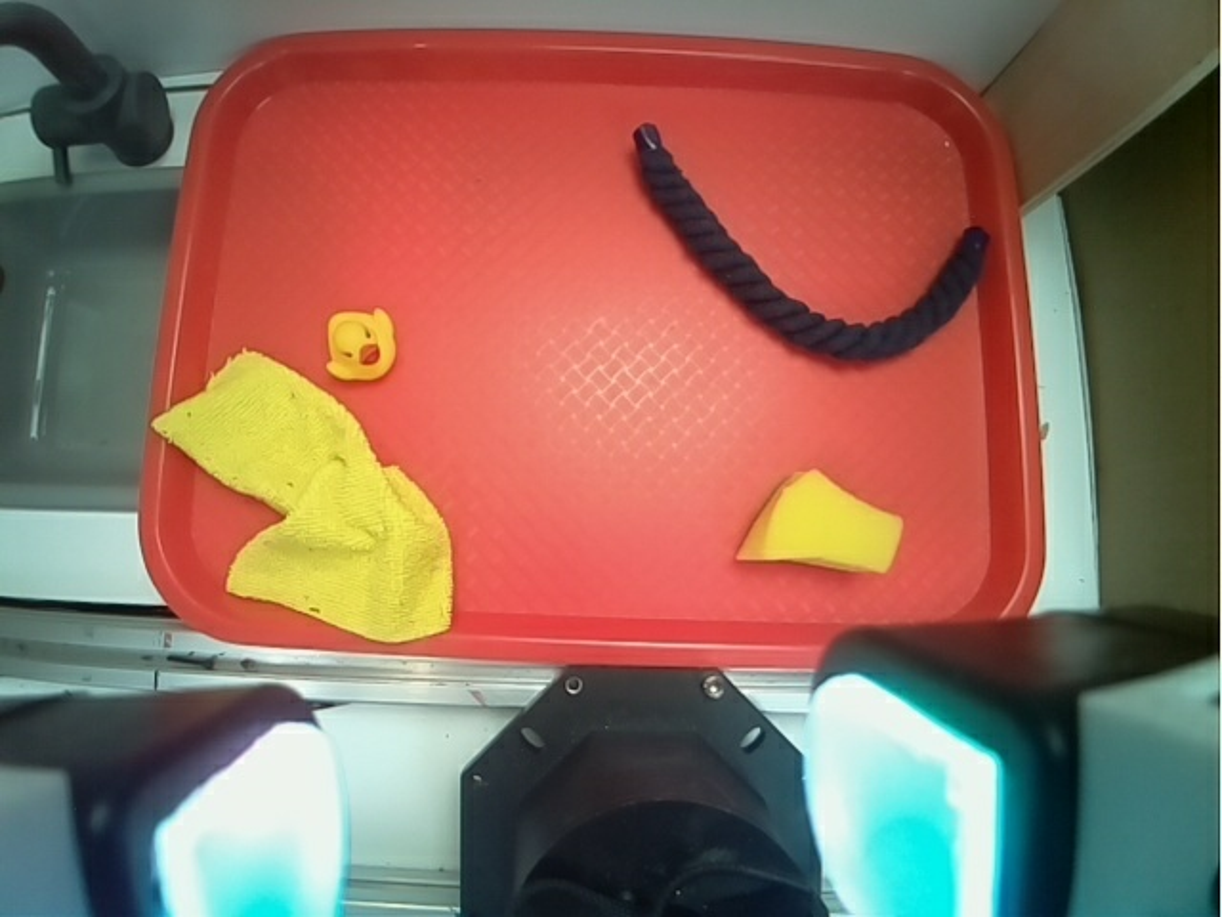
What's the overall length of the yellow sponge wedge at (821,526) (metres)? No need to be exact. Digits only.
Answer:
0.06
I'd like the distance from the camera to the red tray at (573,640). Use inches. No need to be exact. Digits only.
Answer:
11
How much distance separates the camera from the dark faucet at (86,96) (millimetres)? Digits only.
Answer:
276
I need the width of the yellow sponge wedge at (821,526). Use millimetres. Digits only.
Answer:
38
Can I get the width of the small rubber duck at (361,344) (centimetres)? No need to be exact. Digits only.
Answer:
3
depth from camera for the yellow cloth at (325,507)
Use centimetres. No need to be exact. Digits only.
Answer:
26
